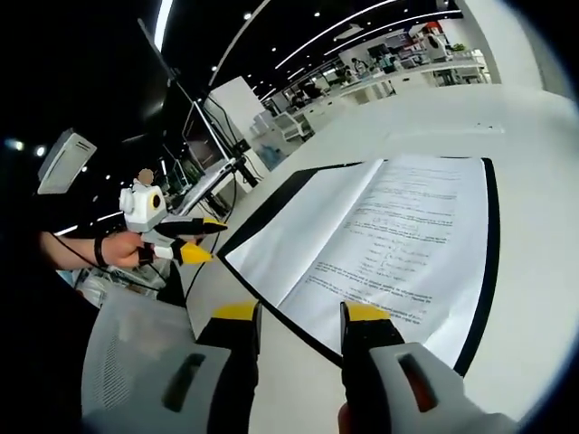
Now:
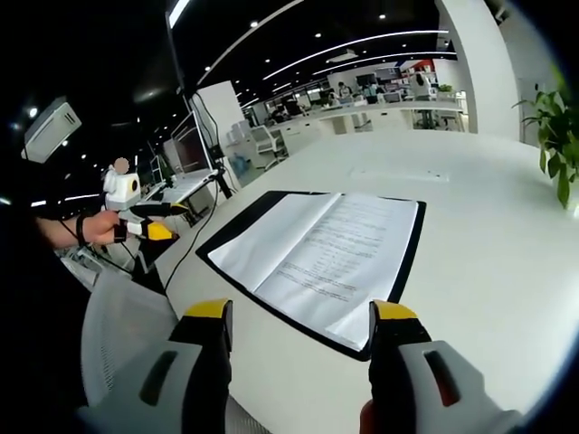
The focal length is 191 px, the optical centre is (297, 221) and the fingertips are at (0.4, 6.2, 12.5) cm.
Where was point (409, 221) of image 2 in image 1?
[481, 184]
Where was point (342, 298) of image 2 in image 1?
[410, 319]
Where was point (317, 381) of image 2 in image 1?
out of view
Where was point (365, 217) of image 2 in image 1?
[423, 184]
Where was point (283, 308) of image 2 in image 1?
[318, 332]
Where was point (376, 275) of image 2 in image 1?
[457, 273]
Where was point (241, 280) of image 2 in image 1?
[262, 290]
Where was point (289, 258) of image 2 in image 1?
[325, 254]
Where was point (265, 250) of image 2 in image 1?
[293, 245]
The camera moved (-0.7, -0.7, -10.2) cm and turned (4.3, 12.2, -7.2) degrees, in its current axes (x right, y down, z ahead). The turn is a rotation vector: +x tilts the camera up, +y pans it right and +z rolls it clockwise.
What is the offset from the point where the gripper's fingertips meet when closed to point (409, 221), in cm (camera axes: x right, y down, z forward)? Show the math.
Match in image 1: (481, 184)
Lens distortion: too large to triangulate
Estimated depth ≈ 29.9 cm
Right of the camera ≈ 20.0 cm
Down from the camera ≈ 0.2 cm
From the fingertips = (right, down, depth) − fingertips = (20.0, 0.2, 29.9) − (0.4, 6.2, 12.5) = (19.6, -6.0, 17.4) cm
If I closed now, would that point be between the fingertips? no
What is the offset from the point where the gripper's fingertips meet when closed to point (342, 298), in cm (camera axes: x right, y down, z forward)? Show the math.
Match in image 1: (410, 319)
Lens distortion: too large to triangulate
Estimated depth ≈ 22.4 cm
Right of the camera ≈ 5.7 cm
Down from the camera ≈ 9.9 cm
From the fingertips = (right, down, depth) − fingertips = (5.7, 9.9, 22.4) − (0.4, 6.2, 12.5) = (5.3, 3.7, 9.9) cm
If I closed now, would that point be between the fingertips? no
